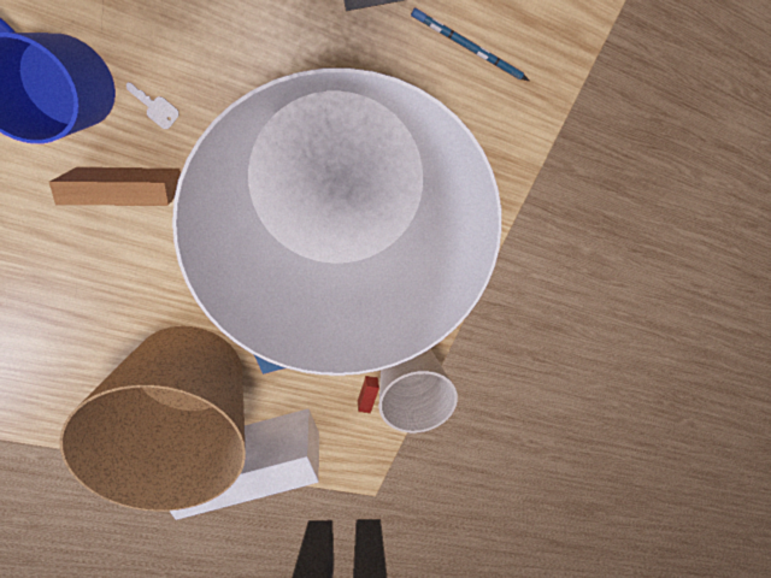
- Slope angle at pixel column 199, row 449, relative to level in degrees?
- 81°
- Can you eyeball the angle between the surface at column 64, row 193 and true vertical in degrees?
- 90°
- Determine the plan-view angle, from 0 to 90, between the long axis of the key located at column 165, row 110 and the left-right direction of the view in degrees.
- 45°
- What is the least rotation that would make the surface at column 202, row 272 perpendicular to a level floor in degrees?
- 5°
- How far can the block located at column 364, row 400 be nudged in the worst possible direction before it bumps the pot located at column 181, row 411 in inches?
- 6.0 inches
